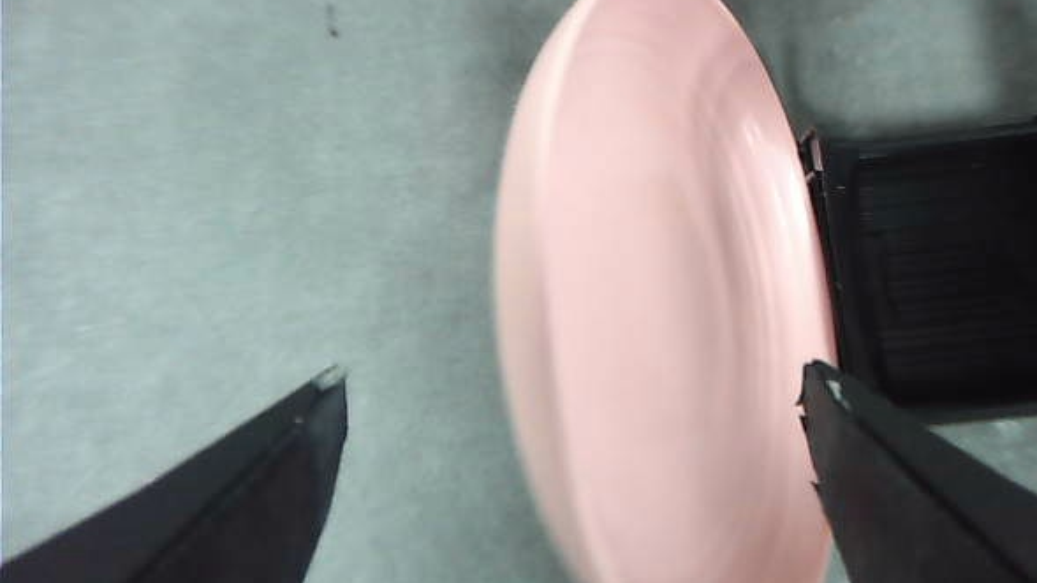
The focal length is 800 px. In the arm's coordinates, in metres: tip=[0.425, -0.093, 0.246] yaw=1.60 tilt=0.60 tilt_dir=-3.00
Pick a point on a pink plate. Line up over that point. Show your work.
Pink plate: pixel (662, 302)
Going straight down, the gripper lands at: (608, 392)
Gap right in the image ≈ 0.017 m
Gap up in the image ≈ 0.028 m
Image right, in the arm's axes = (cos(yaw), sin(yaw)) = (cos(1.60), sin(1.60)) = (-0.029, 1.000)
Image up, in the arm's axes = (-sin(yaw), cos(yaw)) = (-1.000, -0.029)
Move = gap right * image right + gap up * image up = 0.017 * (-0.029, 1.000) + 0.028 * (-1.000, -0.029) = (-0.028, 0.016) m
Goal = tip + move = (0.425, -0.093) + (-0.028, 0.016) = (0.397, -0.077) m
Length of the move = sqrt((-0.028)^2 + 0.016^2) = 0.032 m
Lined up before moving (within 0.02 m)? 0.032 >= 0.02, so no
